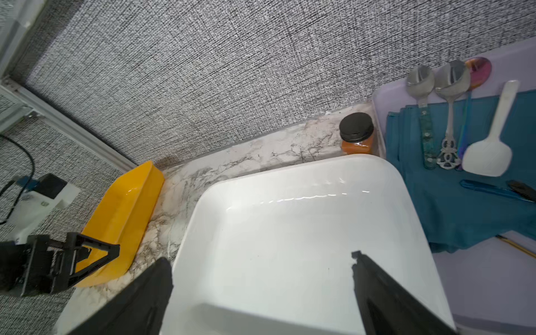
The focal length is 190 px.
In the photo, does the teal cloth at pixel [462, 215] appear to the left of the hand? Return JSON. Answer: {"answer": false}
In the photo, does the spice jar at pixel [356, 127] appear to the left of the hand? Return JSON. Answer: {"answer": false}
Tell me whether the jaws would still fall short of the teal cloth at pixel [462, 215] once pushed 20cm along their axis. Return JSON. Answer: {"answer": false}
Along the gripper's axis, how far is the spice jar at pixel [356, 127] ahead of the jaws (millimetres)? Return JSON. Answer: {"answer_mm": 192}
